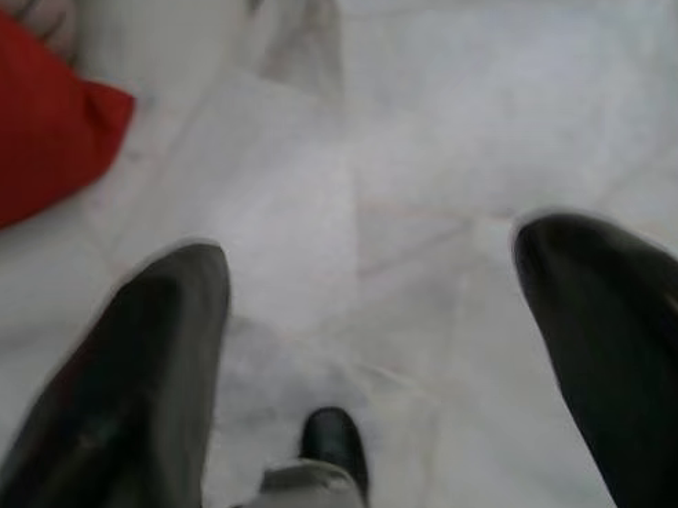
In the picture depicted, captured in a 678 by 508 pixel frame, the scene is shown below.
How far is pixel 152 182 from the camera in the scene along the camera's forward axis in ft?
2.32

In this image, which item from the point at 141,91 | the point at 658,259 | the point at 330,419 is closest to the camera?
the point at 658,259

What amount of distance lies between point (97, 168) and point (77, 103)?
0.10 metres

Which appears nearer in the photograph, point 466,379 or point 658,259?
point 658,259

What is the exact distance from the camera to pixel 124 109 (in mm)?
714

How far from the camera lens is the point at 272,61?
0.72 m

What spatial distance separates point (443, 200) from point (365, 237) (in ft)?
0.34

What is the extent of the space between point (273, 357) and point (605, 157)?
46.5cm

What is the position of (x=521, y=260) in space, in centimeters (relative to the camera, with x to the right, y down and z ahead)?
(3.3, 0.1, 10.3)

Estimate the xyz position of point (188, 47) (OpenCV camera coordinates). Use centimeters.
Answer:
(-20.7, -28.3, 74.5)

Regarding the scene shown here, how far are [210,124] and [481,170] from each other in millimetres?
348

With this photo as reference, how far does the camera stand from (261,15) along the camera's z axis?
2.425 feet

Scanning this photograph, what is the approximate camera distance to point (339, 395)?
652 mm

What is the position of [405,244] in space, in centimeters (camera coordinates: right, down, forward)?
(7.9, -1.2, 67.5)

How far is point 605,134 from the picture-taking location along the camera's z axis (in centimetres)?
69.0

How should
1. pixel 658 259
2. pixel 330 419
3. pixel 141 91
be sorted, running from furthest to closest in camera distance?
1. pixel 141 91
2. pixel 330 419
3. pixel 658 259

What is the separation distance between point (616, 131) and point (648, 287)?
70.5cm

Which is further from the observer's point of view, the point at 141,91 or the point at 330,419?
the point at 141,91

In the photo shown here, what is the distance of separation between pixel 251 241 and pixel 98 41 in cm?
37.9

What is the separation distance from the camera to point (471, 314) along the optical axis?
662mm

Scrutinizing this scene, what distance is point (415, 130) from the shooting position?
0.70 meters

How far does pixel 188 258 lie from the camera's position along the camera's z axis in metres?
0.09

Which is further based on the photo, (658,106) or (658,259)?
(658,106)
